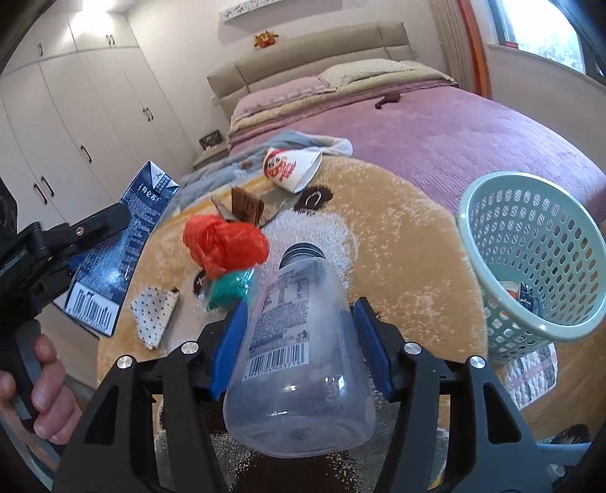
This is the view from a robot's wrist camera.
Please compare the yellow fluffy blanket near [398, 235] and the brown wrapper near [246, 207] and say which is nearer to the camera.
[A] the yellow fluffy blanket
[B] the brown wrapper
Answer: A
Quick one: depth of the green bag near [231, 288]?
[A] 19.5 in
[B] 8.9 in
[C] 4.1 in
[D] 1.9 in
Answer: B
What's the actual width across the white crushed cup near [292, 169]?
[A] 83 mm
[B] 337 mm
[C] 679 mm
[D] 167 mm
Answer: A
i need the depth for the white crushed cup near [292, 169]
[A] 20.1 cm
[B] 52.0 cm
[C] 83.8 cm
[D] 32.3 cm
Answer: D
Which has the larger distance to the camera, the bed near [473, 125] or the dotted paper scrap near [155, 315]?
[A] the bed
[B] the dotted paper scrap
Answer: A
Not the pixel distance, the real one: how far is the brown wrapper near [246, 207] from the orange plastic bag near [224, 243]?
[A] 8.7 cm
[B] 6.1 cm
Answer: A
